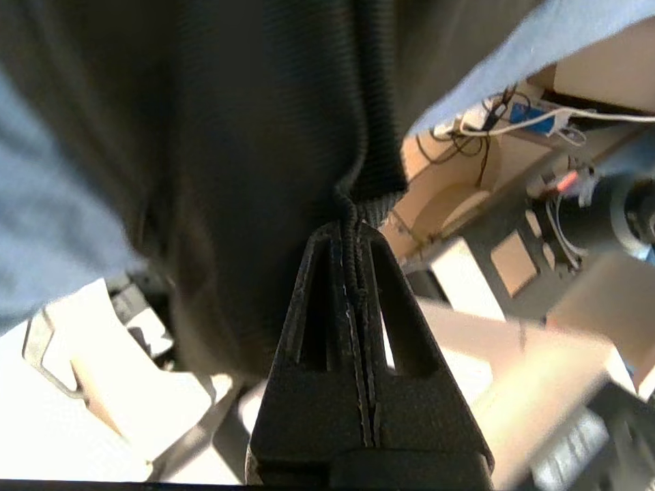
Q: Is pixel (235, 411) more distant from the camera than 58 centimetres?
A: Nope.
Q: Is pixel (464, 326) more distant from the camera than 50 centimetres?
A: Nope.
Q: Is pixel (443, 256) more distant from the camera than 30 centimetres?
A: Yep.
